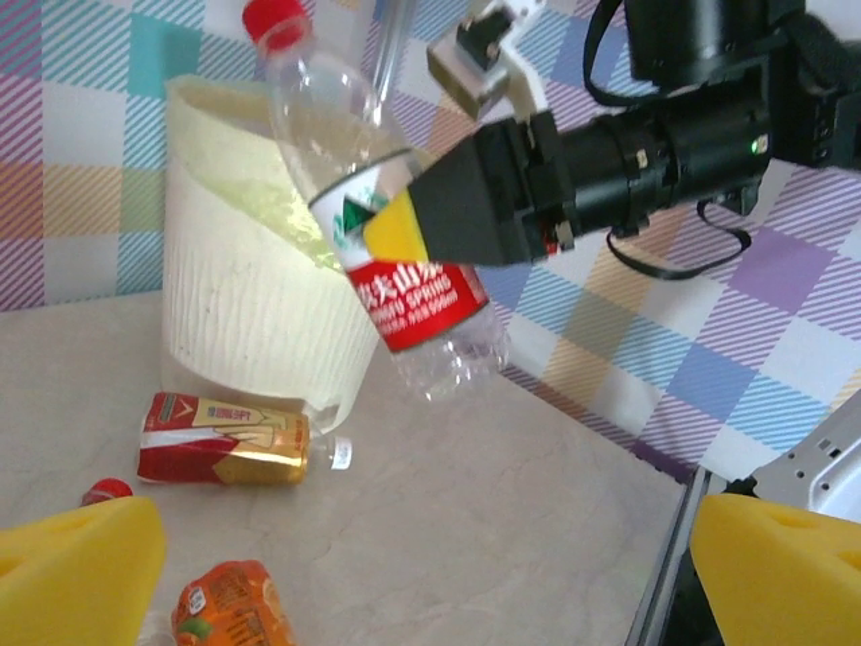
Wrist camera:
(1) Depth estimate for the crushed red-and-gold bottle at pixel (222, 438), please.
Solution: That's 44.0 cm.
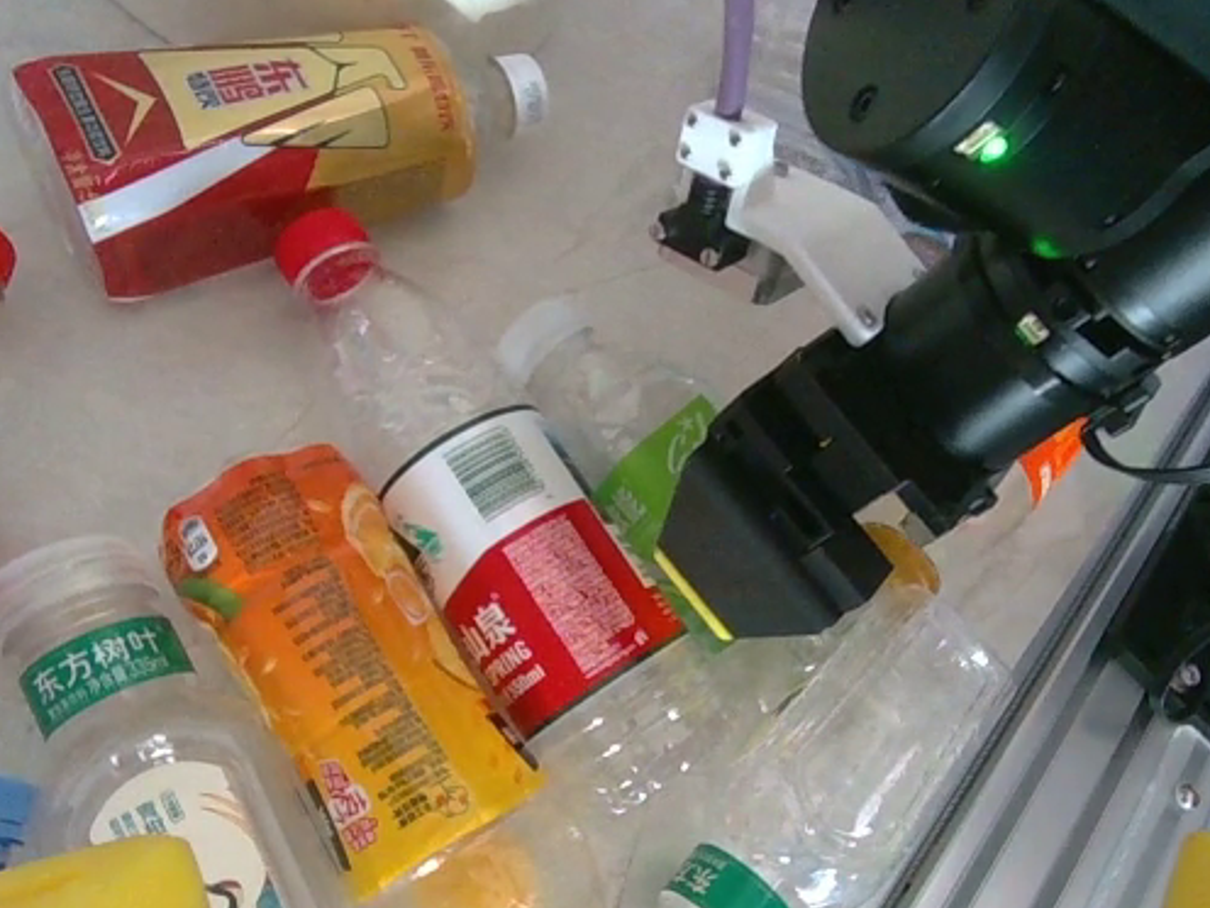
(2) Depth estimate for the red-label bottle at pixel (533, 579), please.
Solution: That's 28.4 cm.
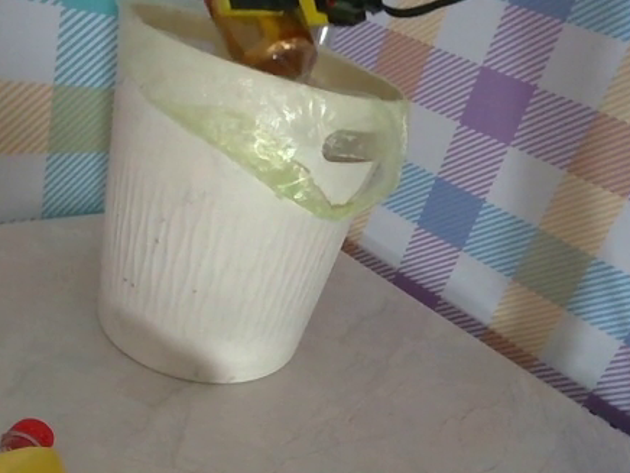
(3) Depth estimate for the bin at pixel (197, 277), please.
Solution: That's 48.0 cm.
